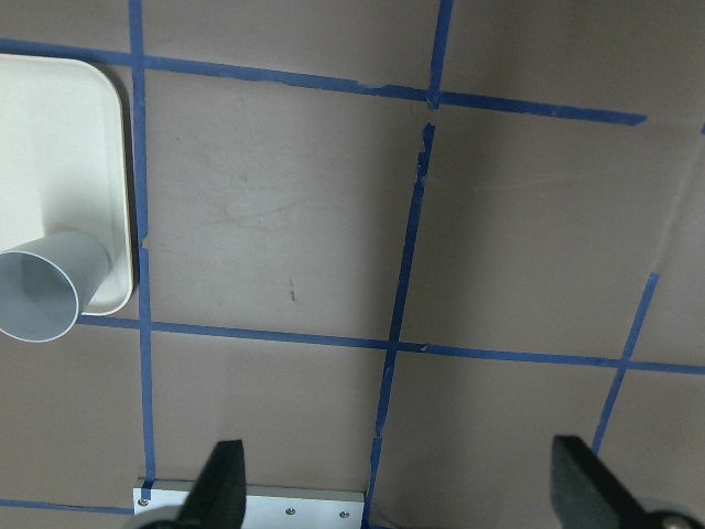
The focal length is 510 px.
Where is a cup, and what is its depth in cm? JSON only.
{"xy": [38, 302], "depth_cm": 42.7}
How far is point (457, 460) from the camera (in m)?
0.565
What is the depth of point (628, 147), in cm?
44.4
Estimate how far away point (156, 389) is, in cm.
51.6
